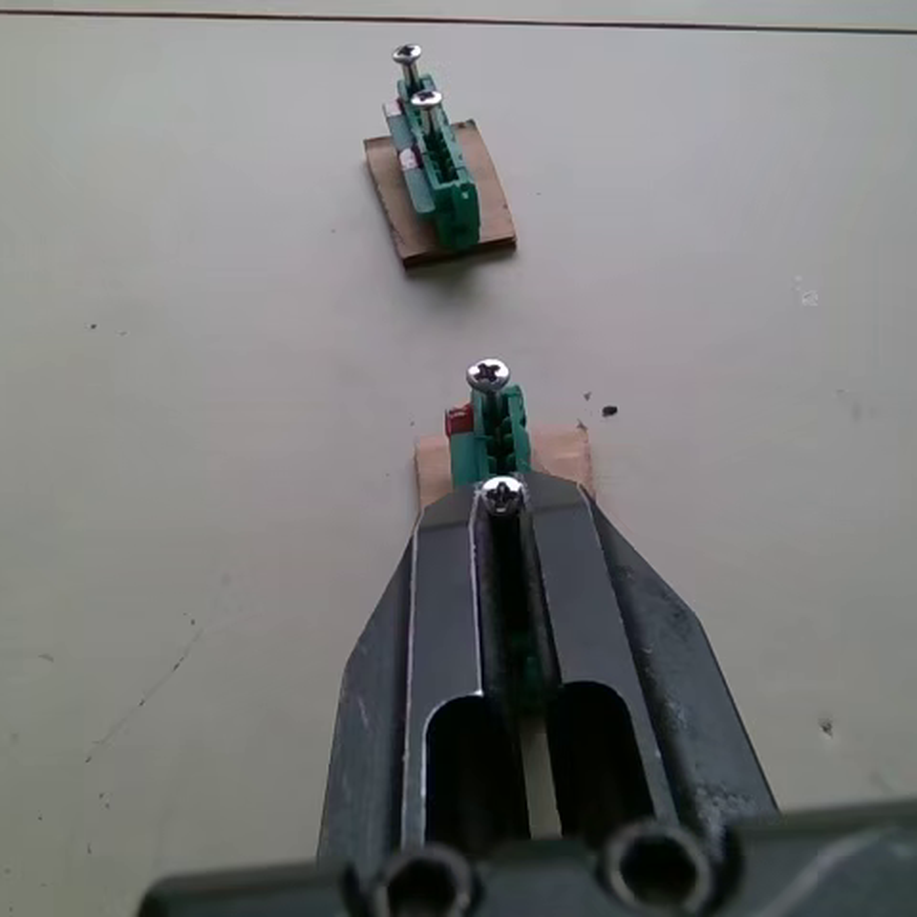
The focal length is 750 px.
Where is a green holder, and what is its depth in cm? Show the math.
Pixel: (491, 434)
Endpoints: (450, 441), (525, 429)
Apparent size = sqrt((525 - 450)**2 + (441 - 429)**2) = 76 px
Real size ~ 1.1 cm
Distance from the camera = focal length * real size / apparent size = 750 * 1.1 / 76 = 10.9 cm
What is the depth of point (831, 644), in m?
0.11
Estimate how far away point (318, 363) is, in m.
0.14
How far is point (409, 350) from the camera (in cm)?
14.2
